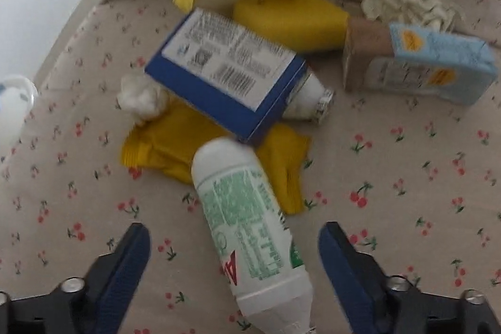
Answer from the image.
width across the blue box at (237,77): 5.6 centimetres
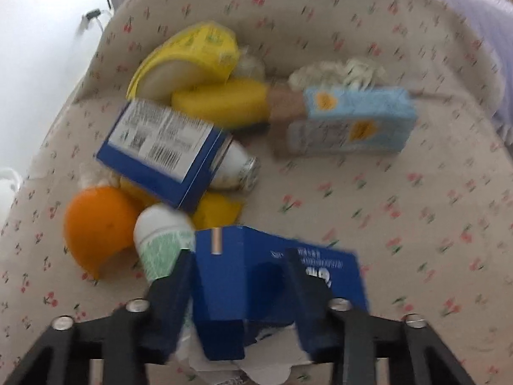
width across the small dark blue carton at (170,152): 5.6 centimetres
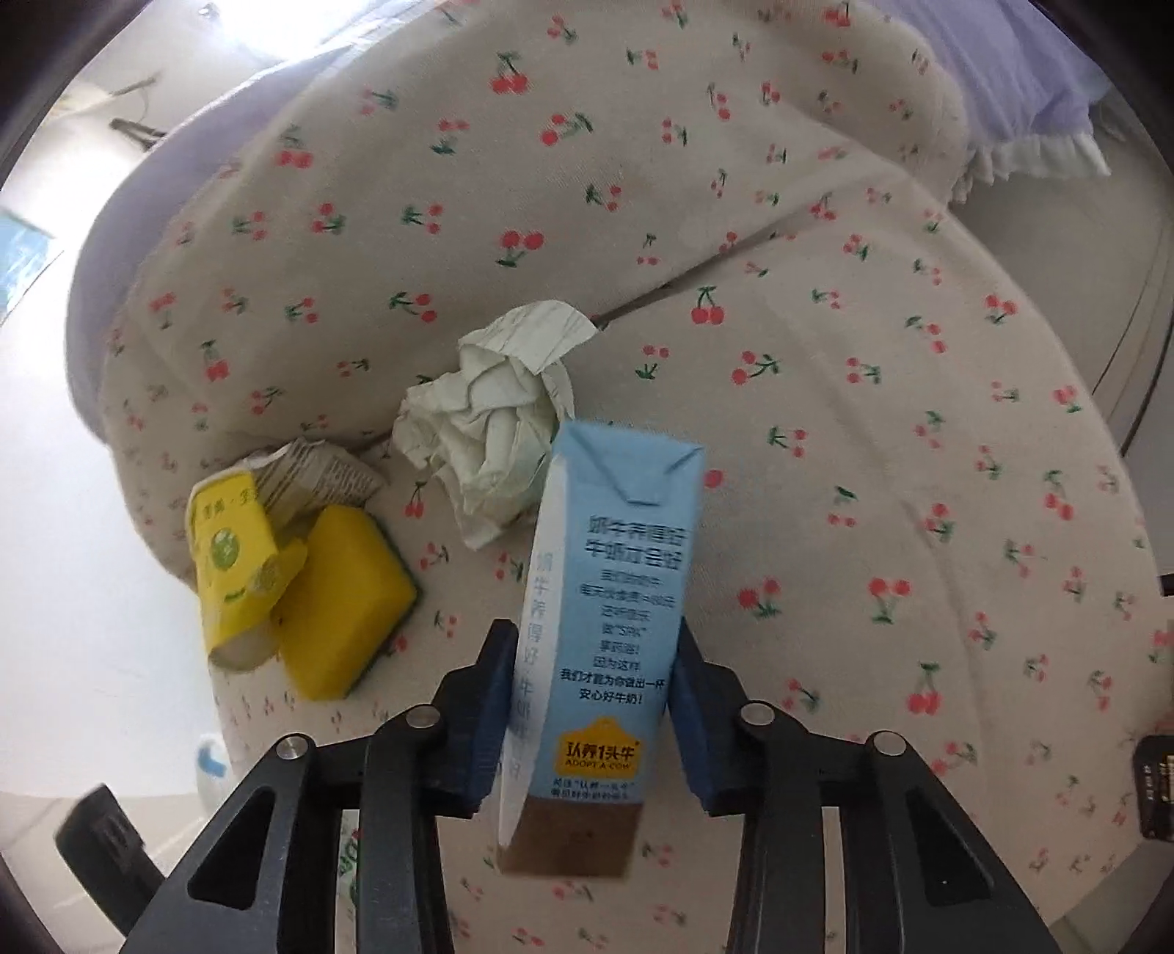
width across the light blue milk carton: 3.6 centimetres
